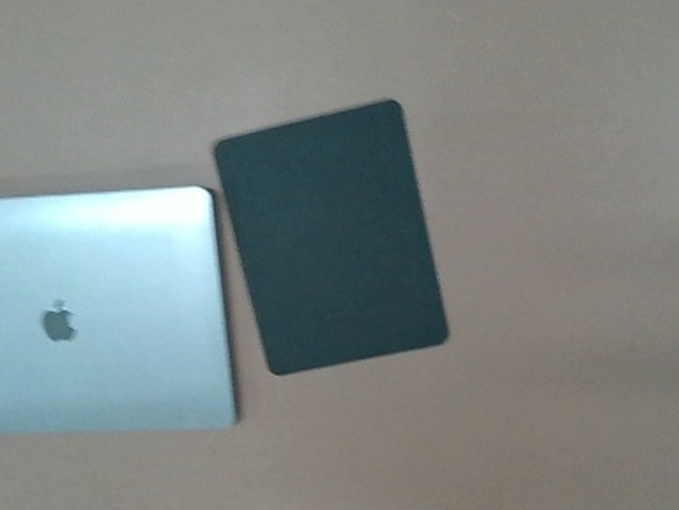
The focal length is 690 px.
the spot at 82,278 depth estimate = 0.624 m
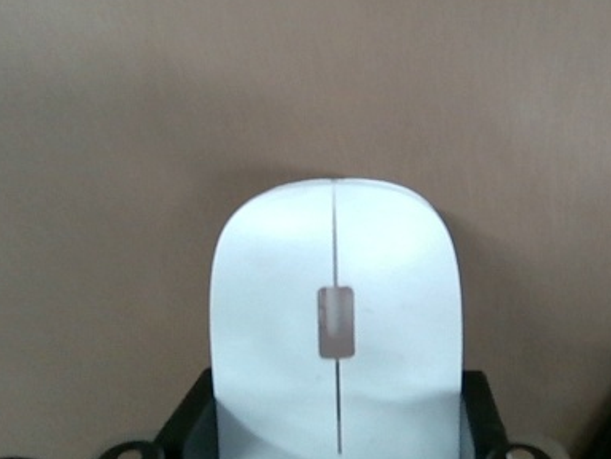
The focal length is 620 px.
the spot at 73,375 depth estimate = 0.183 m
